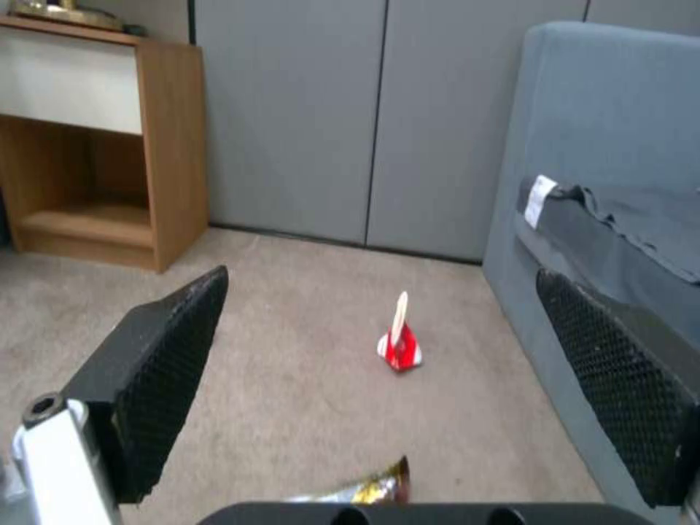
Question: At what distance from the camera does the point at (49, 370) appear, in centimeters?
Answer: It's about 64.0 centimeters away.

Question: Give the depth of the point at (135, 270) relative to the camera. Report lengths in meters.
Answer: It's roughly 0.949 meters from the lens.

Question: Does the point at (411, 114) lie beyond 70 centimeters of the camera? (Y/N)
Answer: Y

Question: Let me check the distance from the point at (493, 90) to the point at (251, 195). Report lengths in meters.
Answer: approx 0.802 meters

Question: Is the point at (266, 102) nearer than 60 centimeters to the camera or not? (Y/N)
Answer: N

